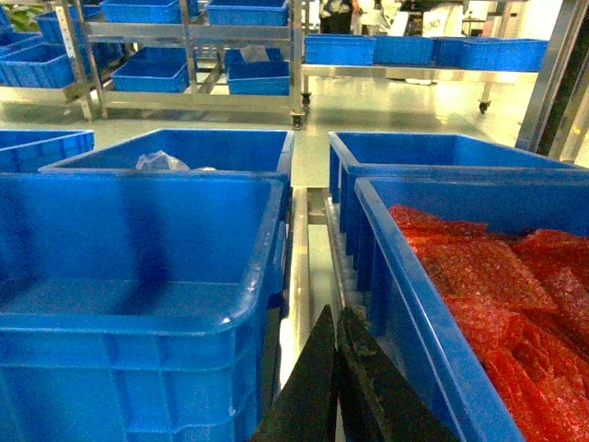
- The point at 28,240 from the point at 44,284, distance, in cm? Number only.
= 7
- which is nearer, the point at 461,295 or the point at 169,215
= point at 461,295
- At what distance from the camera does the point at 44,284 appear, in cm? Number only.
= 53
